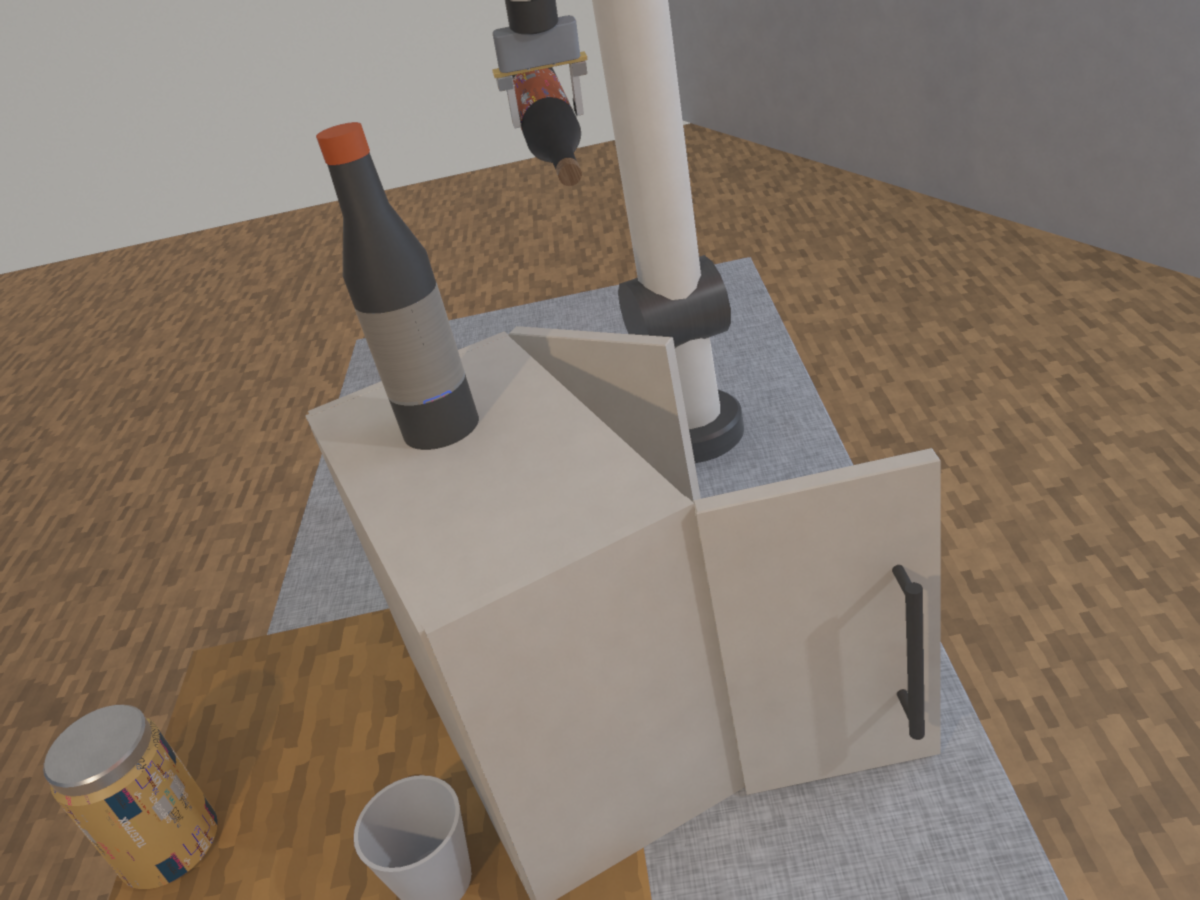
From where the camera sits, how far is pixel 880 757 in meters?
0.76

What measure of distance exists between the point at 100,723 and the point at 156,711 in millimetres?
1641

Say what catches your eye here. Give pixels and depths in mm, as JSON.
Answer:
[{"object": "cup", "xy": [412, 836], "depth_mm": 770}]

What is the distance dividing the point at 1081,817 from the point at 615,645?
1.34 metres

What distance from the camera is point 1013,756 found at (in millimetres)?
1728

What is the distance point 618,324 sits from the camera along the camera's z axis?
147.2cm

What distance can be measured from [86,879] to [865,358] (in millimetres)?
2314

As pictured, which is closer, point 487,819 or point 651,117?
point 487,819

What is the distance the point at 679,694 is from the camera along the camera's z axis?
69.1cm

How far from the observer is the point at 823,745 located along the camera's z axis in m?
0.74

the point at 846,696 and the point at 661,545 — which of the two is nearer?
the point at 661,545

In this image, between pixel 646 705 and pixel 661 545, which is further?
pixel 646 705

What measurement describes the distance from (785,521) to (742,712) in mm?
175

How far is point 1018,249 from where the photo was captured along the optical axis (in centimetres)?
325.3

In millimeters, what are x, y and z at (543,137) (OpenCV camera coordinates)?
(-74, -407, 1276)

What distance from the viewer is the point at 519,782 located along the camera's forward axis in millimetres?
656

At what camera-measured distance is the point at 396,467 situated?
0.72 meters

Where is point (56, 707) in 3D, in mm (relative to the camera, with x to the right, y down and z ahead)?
(-1291, 612, 2327)
